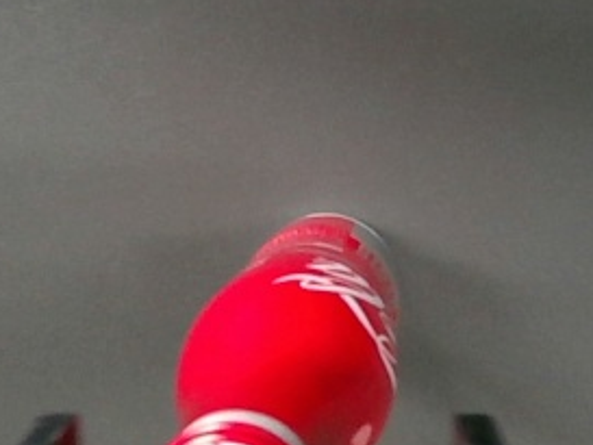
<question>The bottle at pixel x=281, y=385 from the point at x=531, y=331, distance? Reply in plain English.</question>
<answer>17.4 centimeters</answer>
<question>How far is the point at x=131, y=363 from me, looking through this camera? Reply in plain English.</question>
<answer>Its depth is about 31.8 centimeters.</answer>
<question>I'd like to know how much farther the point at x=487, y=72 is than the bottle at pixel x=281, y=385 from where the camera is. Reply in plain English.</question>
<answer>14.2 centimeters more distance.</answer>
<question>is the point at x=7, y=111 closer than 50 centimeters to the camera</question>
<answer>Yes.</answer>
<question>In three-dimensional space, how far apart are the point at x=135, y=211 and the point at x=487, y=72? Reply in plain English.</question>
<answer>Around 13.8 centimeters.</answer>
